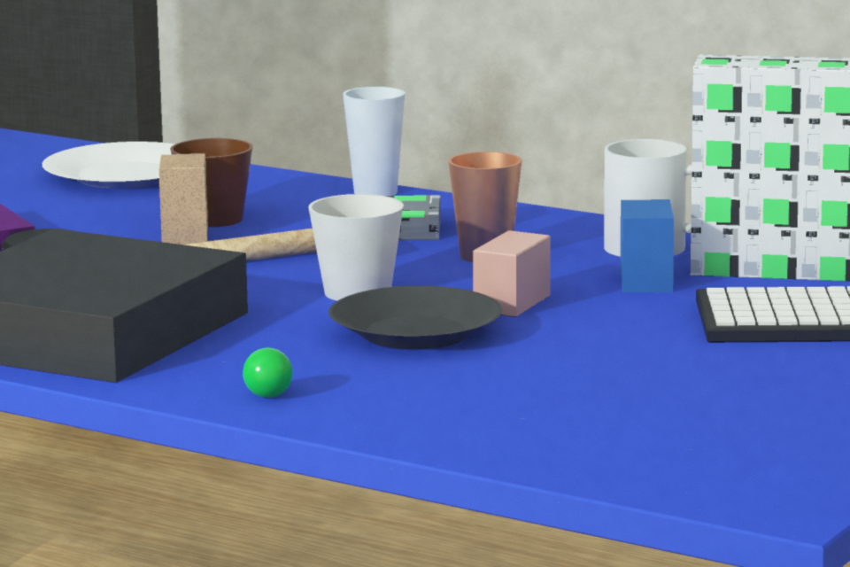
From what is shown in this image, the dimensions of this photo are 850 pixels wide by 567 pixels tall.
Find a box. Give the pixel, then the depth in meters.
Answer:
[183,198], 2.841 meters

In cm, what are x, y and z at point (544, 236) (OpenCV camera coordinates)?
(11.4, -4.4, 265.9)

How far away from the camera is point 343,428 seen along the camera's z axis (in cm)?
232.1

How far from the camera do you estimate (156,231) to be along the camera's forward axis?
292.9 cm

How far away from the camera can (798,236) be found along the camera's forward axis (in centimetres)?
271.3

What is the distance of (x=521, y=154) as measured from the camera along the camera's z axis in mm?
5247

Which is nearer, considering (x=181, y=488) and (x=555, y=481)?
(x=555, y=481)

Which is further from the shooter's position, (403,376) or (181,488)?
(181,488)

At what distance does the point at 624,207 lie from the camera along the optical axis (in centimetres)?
271.0

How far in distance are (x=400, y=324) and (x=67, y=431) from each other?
1731 mm

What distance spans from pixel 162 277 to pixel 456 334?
10.86 inches

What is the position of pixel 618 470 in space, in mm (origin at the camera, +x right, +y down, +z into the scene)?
(154, 149, 2215)

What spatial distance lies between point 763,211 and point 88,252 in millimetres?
654

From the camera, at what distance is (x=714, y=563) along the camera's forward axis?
368.6 cm

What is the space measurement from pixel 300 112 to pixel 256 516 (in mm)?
1516

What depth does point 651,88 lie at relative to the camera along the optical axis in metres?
5.199

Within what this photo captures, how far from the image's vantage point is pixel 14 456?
4.124 m

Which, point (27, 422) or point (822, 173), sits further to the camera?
point (27, 422)
